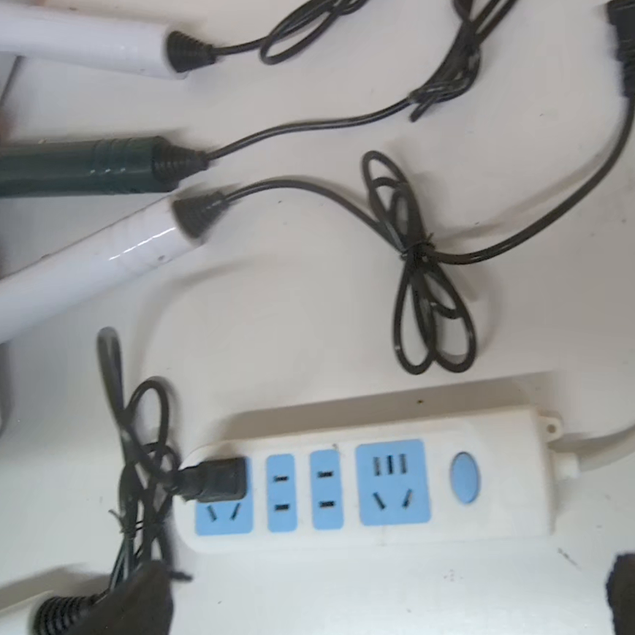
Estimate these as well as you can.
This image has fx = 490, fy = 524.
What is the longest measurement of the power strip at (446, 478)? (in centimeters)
Looks like 15.8 cm.
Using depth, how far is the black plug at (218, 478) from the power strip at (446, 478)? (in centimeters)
Estimated: 11.3 cm.
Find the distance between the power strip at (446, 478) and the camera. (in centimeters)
Around 22.1 cm.
